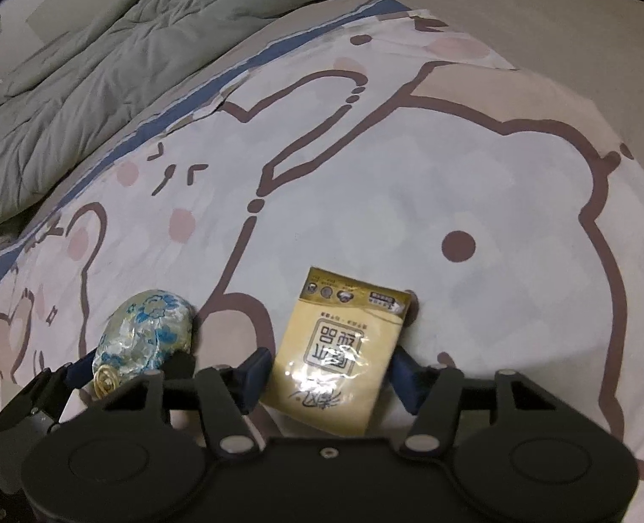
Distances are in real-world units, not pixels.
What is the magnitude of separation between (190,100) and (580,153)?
16.65 inches

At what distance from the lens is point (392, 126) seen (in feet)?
0.704

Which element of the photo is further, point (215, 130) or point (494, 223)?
point (215, 130)

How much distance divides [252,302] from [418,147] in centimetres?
15.1

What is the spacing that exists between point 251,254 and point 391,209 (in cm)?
9.7

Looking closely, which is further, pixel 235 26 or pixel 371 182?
pixel 235 26

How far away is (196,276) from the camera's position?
0.225 m

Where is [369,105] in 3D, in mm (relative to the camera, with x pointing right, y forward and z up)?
(38, 232, 126)

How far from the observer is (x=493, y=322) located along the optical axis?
144 mm

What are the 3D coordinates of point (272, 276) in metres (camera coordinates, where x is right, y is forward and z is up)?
(-0.031, 0.199, -0.009)

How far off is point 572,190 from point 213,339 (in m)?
0.253

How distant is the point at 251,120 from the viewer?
279mm

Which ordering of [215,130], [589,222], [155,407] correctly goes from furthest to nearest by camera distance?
[215,130], [589,222], [155,407]

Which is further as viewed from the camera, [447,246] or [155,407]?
[447,246]

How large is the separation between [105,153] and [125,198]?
202mm

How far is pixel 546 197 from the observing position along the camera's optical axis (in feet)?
0.520

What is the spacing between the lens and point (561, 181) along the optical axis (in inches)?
6.21

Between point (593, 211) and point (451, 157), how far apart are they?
10.2 cm

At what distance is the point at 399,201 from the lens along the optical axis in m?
0.190

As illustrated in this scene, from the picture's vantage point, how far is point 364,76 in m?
0.251

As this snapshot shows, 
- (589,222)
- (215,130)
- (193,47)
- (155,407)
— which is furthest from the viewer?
(193,47)

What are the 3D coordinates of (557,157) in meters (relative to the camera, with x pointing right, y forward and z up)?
(0.158, 0.164, 0.073)

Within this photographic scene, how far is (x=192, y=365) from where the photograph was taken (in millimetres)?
184
